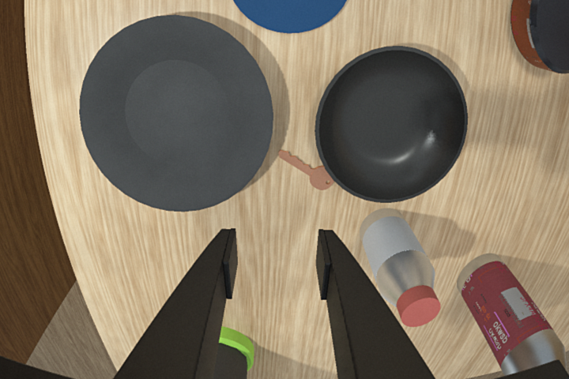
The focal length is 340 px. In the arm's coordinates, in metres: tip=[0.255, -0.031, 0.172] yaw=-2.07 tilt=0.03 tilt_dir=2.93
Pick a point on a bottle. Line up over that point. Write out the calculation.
Bottle: at (400, 266)
Spot straight below the gripper: (276, 112)
Gap right in the picture ≈ 0.090 m
Gap up in the picture ≈ -0.089 m
Picture right, in the arm's axes = (cos(yaw), sin(yaw)) = (cos(-2.07), sin(-2.07)) = (-0.479, -0.878)
Picture up, in the arm's axes = (-sin(yaw), cos(yaw)) = (0.878, -0.479)
Move = gap right · picture right + gap up · picture up = 0.090 · (-0.479, -0.878) + (-0.089) · (0.878, -0.479) = (-0.121, -0.036) m
Goal = tip + move = (0.255, -0.031) + (-0.121, -0.036) = (0.134, -0.067) m
Length of the move = √((-0.121)² + (-0.036)²) = 0.126 m
Lined up to begin with (within 0.02 m)? 0.126 ≥ 0.02, so no
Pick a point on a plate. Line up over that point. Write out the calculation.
Plate: at (176, 113)
Spot straight below the gripper: (276, 112)
Gap right in the picture ≈ -0.078 m
Gap up in the picture ≈ 0.002 m
Picture right, in the arm's axes = (cos(yaw), sin(yaw)) = (cos(-2.07), sin(-2.07)) = (-0.479, -0.878)
Picture up, in the arm's axes = (-sin(yaw), cos(yaw)) = (0.878, -0.479)
Move = gap right · picture right + gap up · picture up = -0.078 · (-0.479, -0.878) + 0.002 · (0.878, -0.479) = (0.039, 0.068) m
Goal = tip + move = (0.255, -0.031) + (0.039, 0.068) = (0.294, 0.037) m
Length of the move = √(0.039² + 0.068²) = 0.078 m
Lined up to begin with (within 0.02 m)? 0.078 ≥ 0.02, so no
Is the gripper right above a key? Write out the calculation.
Key: at (314, 174)
Spot straight below the gripper: (276, 112)
Gap right in the picture ≈ 0.032 m
Gap up in the picture ≈ -0.050 m
Picture right, in the arm's axes = (cos(yaw), sin(yaw)) = (cos(-2.07), sin(-2.07)) = (-0.479, -0.878)
Picture up, in the arm's axes = (-sin(yaw), cos(yaw)) = (0.878, -0.479)
Move = gap right · picture right + gap up · picture up = 0.032 · (-0.479, -0.878) + (-0.050) · (0.878, -0.479) = (-0.059, -0.004) m
Goal = tip + move = (0.255, -0.031) + (-0.059, -0.004) = (0.196, -0.035) m
Length of the move = √((-0.059)² + (-0.004)²) = 0.059 m
Lined up (within 0.02 m)? 0.059 ≥ 0.02, so no
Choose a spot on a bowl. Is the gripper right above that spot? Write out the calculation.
Bowl: at (391, 124)
Spot straight below the gripper: (276, 112)
Gap right in the picture ≈ 0.093 m
Gap up in the picture ≈ -0.005 m
Picture right, in the arm's axes = (cos(yaw), sin(yaw)) = (cos(-2.07), sin(-2.07)) = (-0.479, -0.878)
Picture up, in the arm's axes = (-sin(yaw), cos(yaw)) = (0.878, -0.479)
Move = gap right · picture right + gap up · picture up = 0.093 · (-0.479, -0.878) + (-0.005) · (0.878, -0.479) = (-0.049, -0.079) m
Goal = tip + move = (0.255, -0.031) + (-0.049, -0.079) = (0.206, -0.110) m
Length of the move = √((-0.049)² + (-0.079)²) = 0.093 m
Lined up (within 0.02 m)? 0.093 ≥ 0.02, so no
